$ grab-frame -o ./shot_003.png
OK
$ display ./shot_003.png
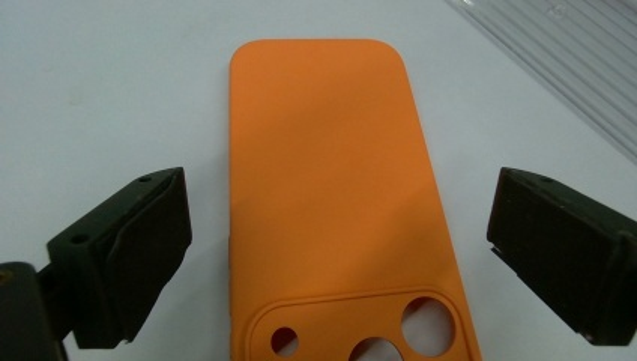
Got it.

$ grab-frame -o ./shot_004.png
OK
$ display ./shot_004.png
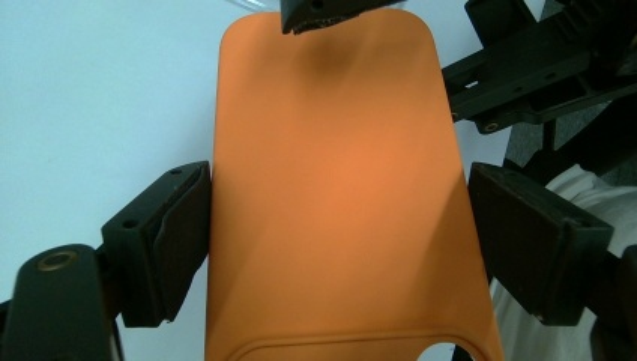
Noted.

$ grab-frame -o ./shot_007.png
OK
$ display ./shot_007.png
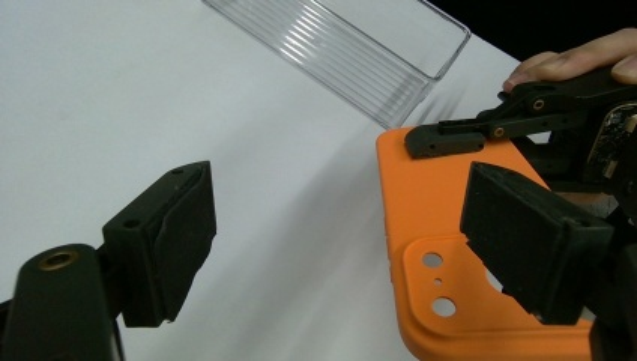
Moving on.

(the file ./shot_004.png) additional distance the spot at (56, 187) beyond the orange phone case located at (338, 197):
102 mm
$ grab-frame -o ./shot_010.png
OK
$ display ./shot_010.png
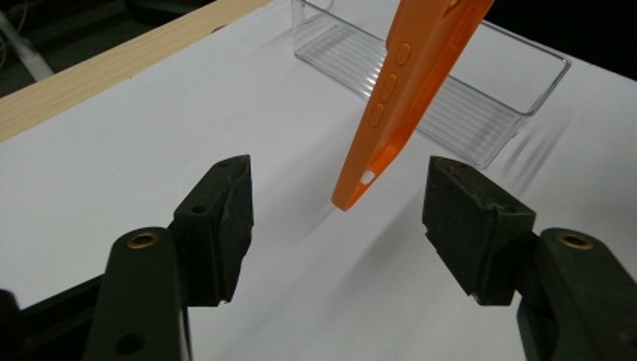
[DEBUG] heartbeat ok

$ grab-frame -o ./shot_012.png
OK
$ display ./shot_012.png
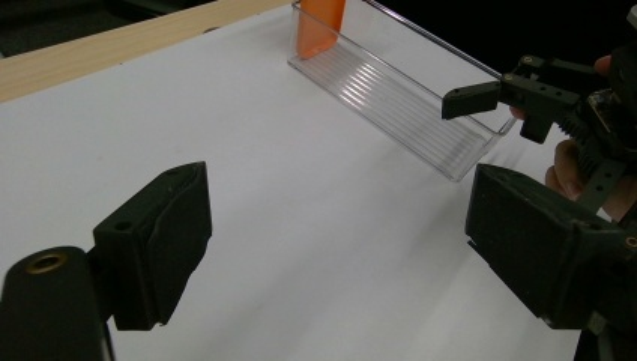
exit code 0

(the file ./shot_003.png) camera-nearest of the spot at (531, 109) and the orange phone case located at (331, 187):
the orange phone case located at (331, 187)
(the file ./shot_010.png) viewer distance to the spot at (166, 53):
422 mm
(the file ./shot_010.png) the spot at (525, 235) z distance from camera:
74 mm
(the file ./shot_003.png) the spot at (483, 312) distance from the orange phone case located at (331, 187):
70 mm
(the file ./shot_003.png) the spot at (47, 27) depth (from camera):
146 mm
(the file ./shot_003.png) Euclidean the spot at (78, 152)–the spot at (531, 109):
198 mm
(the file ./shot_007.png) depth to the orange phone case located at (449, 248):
129 mm
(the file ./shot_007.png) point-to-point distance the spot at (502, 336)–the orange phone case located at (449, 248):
35 mm
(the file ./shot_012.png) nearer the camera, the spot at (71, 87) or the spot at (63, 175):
the spot at (63, 175)
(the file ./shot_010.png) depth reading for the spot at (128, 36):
1487 mm
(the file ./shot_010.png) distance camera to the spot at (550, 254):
65 mm
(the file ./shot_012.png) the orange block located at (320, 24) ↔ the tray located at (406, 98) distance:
136 mm
